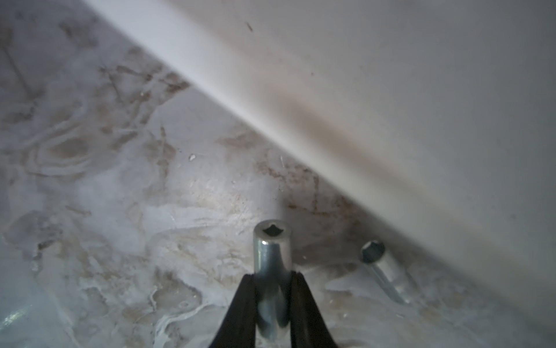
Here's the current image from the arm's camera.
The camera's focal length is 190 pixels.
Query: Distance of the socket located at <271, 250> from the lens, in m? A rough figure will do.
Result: 0.07 m
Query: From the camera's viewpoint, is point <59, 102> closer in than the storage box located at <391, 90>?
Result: Nope
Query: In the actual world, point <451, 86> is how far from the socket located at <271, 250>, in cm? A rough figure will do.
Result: 9 cm
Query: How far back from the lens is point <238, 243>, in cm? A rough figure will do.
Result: 11 cm
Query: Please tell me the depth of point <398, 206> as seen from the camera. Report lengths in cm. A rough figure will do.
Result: 9 cm
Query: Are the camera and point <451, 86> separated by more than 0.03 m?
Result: Yep
